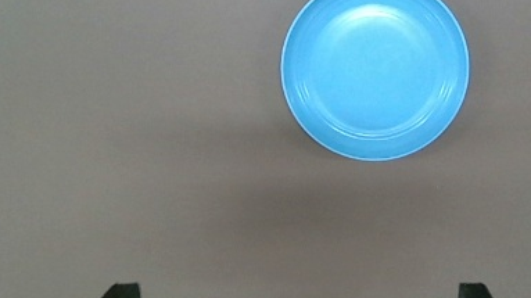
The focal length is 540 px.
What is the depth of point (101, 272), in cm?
63.1
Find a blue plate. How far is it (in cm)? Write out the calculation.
Position in the image: (376, 61)
Edge pixels: (282, 67), (467, 67)
Apparent size = 467 - 282 = 185 px
Physical size ≈ 19.6 cm
Distance from the camera = focal length · physical size / apparent size = 540 · 19.6 / 185 = 57.2 cm
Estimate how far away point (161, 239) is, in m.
0.623
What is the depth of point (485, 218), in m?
0.616
